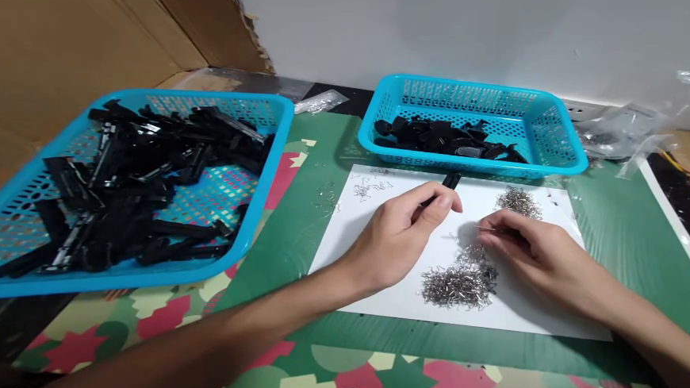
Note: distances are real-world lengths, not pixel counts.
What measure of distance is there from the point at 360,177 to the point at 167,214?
0.695ft

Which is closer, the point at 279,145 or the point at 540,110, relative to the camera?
the point at 279,145

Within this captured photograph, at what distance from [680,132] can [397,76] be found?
514 millimetres

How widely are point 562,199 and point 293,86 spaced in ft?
1.609

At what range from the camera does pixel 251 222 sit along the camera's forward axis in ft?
0.829

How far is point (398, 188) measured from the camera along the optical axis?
321mm

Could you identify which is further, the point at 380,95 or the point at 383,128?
the point at 380,95

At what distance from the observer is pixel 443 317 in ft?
0.803

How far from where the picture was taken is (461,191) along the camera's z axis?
1.014 feet

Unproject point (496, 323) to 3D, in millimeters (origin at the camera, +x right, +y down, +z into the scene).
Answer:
(141, 162, 233)

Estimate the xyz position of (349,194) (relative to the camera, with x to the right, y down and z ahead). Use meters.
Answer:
(0.008, 0.001, 0.325)

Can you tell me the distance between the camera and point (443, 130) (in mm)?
277

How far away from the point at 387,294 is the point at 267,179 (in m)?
0.188

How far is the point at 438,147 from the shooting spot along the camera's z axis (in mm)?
290

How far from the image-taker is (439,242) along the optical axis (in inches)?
11.08

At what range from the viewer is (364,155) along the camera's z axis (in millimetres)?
357

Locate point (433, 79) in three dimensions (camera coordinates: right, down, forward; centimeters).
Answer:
(13.2, -23.4, 34.6)

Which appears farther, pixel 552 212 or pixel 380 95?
pixel 380 95

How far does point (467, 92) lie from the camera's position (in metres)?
0.347

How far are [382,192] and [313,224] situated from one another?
0.301 feet

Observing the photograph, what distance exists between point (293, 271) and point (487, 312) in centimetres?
19.5
